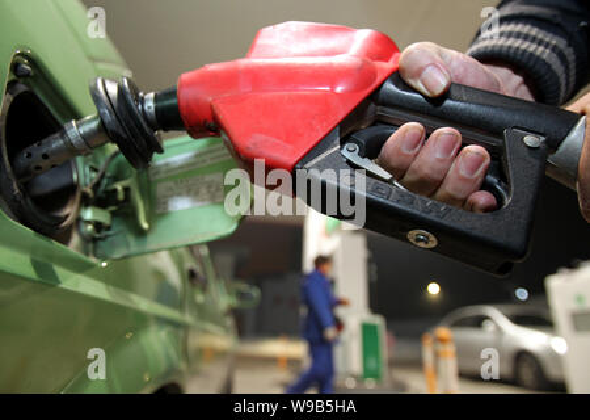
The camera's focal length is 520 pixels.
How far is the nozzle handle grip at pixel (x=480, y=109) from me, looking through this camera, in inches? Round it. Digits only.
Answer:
14
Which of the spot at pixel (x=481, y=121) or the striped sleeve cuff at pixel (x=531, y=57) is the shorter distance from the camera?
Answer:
spot at pixel (x=481, y=121)
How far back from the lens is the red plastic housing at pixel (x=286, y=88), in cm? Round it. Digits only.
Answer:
35
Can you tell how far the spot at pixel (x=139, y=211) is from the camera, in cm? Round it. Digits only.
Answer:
42
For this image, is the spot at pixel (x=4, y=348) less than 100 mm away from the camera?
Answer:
nope
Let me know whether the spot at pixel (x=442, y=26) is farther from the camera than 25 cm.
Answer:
yep
